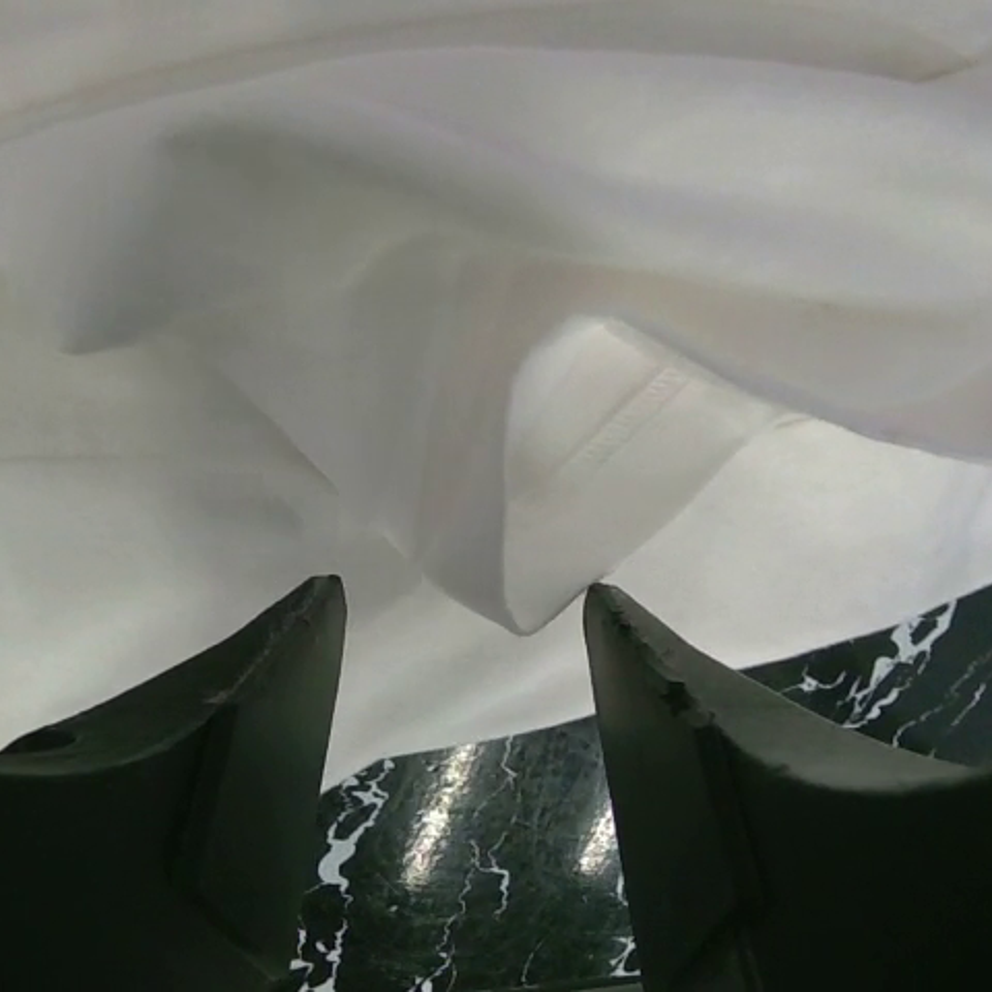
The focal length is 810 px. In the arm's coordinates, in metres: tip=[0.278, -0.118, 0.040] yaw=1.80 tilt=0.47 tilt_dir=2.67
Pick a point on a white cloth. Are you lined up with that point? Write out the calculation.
White cloth: at (478, 308)
Going straight down, the gripper lands at: (446, 572)
Offset right in the image ≈ 0.008 m
Offset up in the image ≈ 0.051 m
Image right, in the arm's axes = (cos(yaw), sin(yaw)) = (cos(1.80), sin(1.80)) = (-0.227, 0.974)
Image up, in the arm's axes = (-sin(yaw), cos(yaw)) = (-0.974, -0.227)
Move = offset right × image right + offset up × image up = 0.008 × (-0.227, 0.974) + 0.051 × (-0.974, -0.227) = (-0.051, -0.004) m
New position = tip + move = (0.278, -0.118) + (-0.051, -0.004) = (0.227, -0.122) m
Distance to move = √((-0.051)² + (-0.004)²) = 0.051 m
Lined up (within 0.02 m)? 0.051 ≥ 0.02, so no
